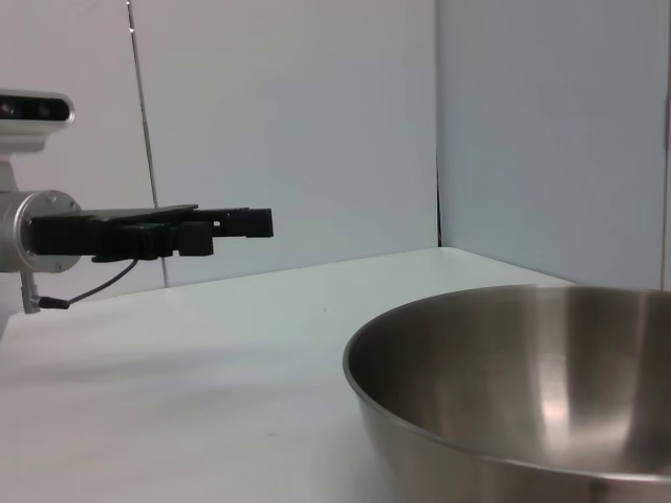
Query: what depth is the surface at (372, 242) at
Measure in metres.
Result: 0.930 metres
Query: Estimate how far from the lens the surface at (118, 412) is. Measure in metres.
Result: 0.490 metres
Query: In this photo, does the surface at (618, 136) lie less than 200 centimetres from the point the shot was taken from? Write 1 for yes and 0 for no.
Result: 1
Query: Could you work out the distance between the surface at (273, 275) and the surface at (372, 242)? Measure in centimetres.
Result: 15.6 centimetres
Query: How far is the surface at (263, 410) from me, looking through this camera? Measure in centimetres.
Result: 47.7 centimetres
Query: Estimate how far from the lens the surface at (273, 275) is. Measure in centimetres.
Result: 88.0 centimetres
